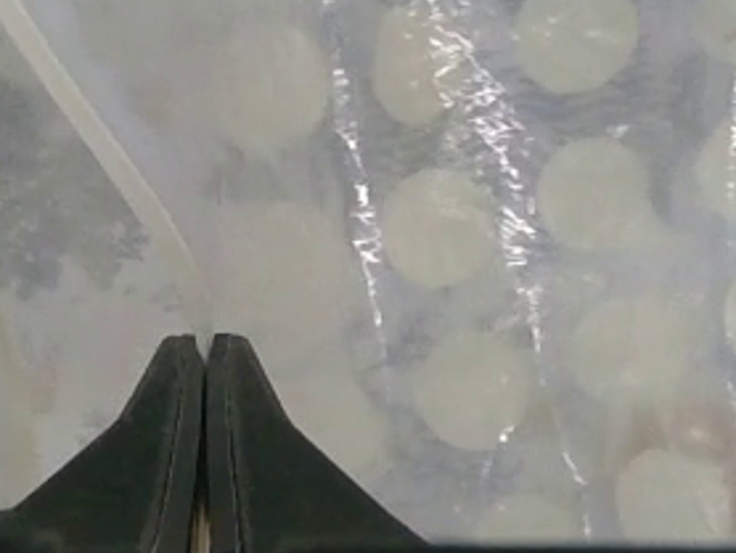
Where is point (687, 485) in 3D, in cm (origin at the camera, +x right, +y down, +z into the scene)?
(8.7, 5.8, 30.6)

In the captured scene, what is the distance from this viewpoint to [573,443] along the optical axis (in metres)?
0.309

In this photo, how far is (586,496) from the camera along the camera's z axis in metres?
0.309

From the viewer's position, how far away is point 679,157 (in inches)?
12.30

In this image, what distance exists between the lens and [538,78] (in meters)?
0.313

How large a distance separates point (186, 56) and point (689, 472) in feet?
0.614

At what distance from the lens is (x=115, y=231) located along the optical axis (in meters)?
0.325

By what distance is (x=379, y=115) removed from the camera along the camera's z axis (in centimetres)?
31.3

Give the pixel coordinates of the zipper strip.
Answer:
(35, 59)

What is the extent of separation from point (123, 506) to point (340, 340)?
225 mm

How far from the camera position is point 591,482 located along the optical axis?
309mm

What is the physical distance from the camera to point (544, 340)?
0.310 metres

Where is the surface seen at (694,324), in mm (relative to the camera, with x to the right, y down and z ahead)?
(91, 13, 310)

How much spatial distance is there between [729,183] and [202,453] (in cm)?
24.4

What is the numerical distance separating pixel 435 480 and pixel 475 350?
39mm
